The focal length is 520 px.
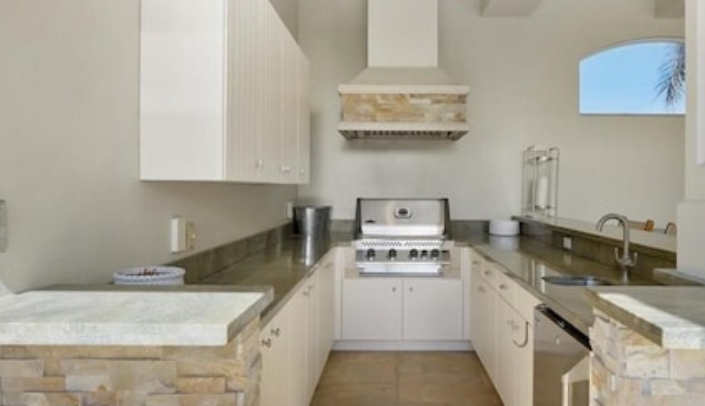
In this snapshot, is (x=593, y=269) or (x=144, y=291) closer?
(x=144, y=291)

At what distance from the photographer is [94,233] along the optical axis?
5.16 ft

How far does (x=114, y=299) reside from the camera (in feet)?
3.76

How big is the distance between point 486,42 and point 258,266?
297cm

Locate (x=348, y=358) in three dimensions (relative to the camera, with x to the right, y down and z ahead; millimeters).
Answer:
(-14, 1077, 3641)

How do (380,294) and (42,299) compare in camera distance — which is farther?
(380,294)

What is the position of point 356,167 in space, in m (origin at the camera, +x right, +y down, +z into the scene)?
(0.05, -0.31, 4.50)

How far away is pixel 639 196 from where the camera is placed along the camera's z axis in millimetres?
4376

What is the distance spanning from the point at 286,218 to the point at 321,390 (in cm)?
146

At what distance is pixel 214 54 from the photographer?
171 centimetres

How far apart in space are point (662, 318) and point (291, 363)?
5.53 feet

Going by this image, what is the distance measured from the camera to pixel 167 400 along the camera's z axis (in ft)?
3.55

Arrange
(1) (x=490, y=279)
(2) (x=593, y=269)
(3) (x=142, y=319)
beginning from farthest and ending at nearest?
1. (1) (x=490, y=279)
2. (2) (x=593, y=269)
3. (3) (x=142, y=319)

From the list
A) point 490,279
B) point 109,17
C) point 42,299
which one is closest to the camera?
point 42,299

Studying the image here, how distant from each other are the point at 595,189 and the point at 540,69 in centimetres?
118

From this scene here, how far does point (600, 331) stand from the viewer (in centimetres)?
109

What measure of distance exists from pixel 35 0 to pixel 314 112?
3.25 meters

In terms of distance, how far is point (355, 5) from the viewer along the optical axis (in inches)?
176

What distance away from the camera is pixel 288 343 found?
219 cm

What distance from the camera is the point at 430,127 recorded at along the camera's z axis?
144 inches

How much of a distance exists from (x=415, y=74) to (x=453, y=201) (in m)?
1.20

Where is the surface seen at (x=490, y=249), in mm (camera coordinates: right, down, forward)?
(904, 304, 3287)
